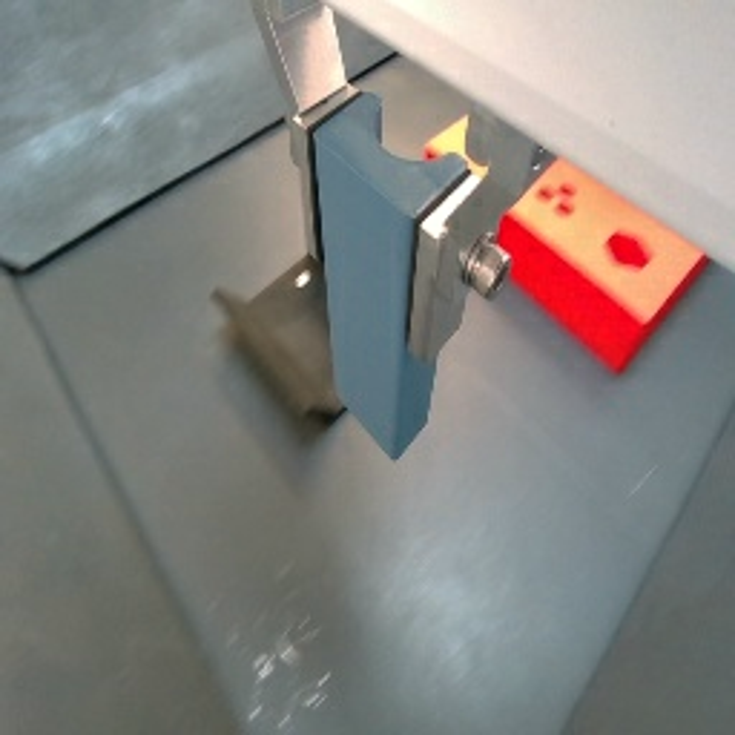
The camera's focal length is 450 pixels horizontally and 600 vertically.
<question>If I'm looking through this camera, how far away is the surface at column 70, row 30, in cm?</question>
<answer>43.9 centimeters.</answer>
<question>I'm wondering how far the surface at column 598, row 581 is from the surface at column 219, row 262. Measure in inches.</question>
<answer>14.4 inches.</answer>
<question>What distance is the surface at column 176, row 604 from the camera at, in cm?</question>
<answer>28.2 centimeters.</answer>
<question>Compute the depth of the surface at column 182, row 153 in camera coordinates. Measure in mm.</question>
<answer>483 millimeters.</answer>
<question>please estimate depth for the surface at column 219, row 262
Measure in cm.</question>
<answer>42.7 centimeters.</answer>
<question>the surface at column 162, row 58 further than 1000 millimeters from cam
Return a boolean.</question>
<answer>False</answer>
